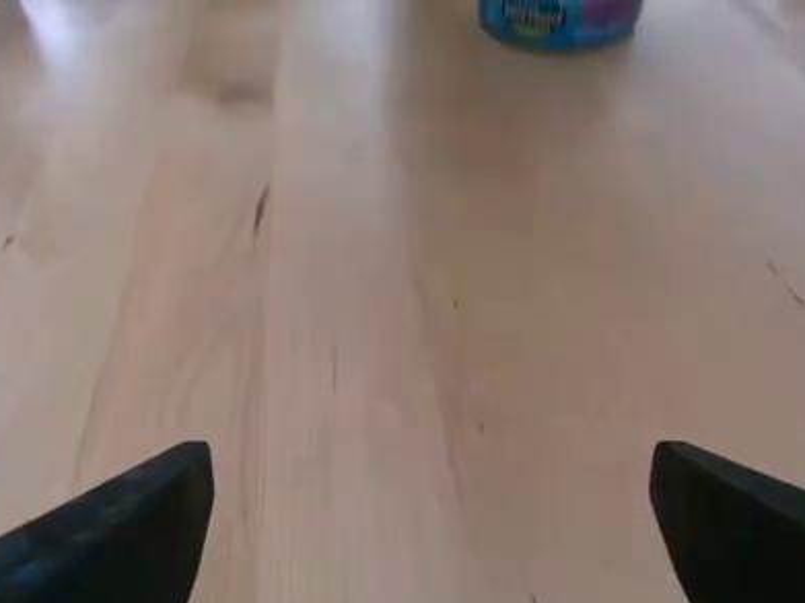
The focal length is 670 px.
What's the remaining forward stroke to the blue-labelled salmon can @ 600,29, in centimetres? 25.4 centimeters from the fingertips.
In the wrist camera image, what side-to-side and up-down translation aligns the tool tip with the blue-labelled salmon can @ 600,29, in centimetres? 10.0 centimeters right and 9.7 centimeters up.
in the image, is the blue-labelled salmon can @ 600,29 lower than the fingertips No.
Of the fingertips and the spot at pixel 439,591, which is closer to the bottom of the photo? The spot at pixel 439,591 is closer to the bottom edge than the fingertips.
